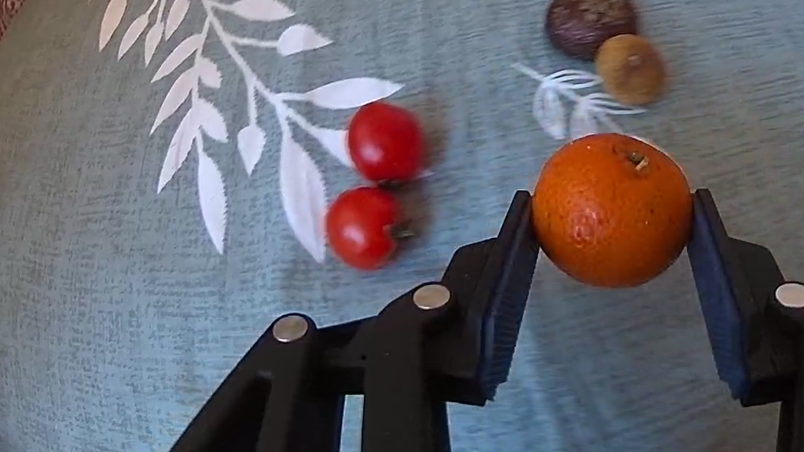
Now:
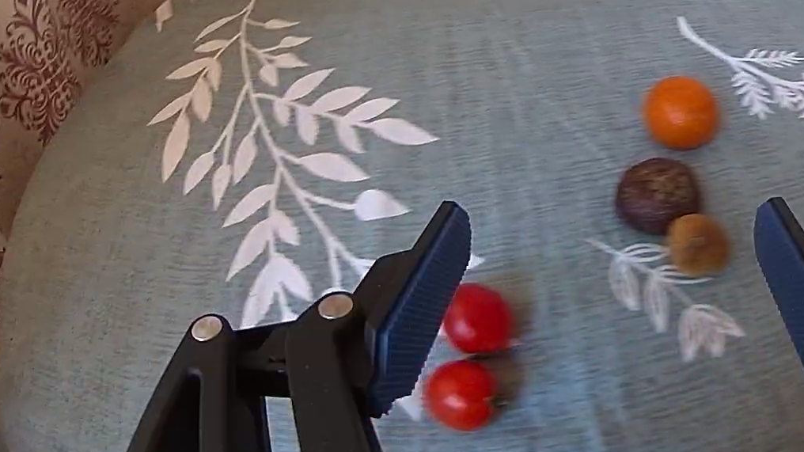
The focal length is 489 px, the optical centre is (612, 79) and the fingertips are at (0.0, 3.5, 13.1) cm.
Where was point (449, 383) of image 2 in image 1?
[349, 213]
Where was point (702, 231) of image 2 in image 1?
[636, 51]
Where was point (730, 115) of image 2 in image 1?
out of view
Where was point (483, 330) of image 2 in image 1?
[392, 156]
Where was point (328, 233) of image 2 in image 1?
[249, 72]
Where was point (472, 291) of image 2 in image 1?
[385, 113]
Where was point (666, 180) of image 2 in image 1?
[599, 1]
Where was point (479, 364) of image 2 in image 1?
[384, 193]
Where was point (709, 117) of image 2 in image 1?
out of view
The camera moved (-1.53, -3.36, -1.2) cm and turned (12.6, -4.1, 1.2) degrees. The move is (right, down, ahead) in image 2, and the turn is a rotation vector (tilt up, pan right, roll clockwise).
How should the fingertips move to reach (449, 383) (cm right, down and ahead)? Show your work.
Same point in image 1: (349, 213)
Lens distortion: noticeable, but triangulation still works here
With the camera's turn undone = (349, 213) rotated by (-12.6, 4.1, -1.2) degrees = (376, 336)
Shift in x = 376 - 449 = -73 px
Pixels from centre = 376 - 612 = -236 px
Depth = (focal length * move right - pixels from centre * move ahead) / shift = (489 * (-1.53) - (-236) * (-1.2)) / (-73) = (-748.17 - 283.2) / (-73) = -1031.37 / (-73) = 14.1 cm
Right of the camera ≈ -5.7 cm
Down from the camera ≈ 10.7 cm
Offset = (right, down, depth) - fingertips = (-5.7, 10.7, 14.1) - (0.0, 3.5, 13.1) = (-5.7, 7.2, 1.0) cm
Between the fingers? no
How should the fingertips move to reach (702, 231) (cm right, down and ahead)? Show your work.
Same point in image 1: (636, 51)
Lens distortion: too large to triangulate
Depth ≈ 19.3 cm
Right of the camera ≈ 3.7 cm
Down from the camera ≈ 6.3 cm
Offset = (right, down, depth) - fingertips = (3.7, 6.3, 19.3) - (0.0, 3.5, 13.1) = (3.7, 2.8, 6.2) cm
Between the fingers? no
